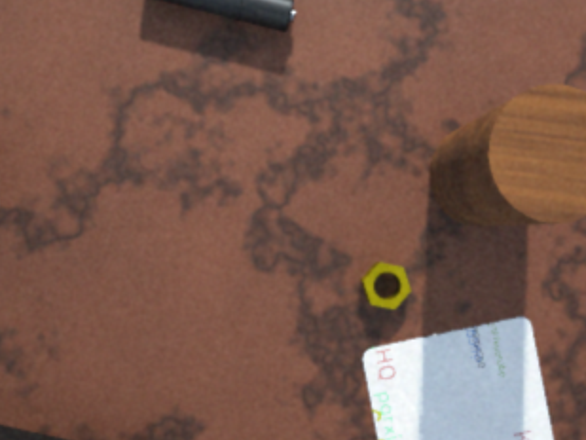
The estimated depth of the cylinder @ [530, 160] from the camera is 15.4 cm.
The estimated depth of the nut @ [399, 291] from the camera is 20.5 cm.
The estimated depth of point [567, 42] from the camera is 21.5 cm.
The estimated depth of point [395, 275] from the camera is 20.8 cm.
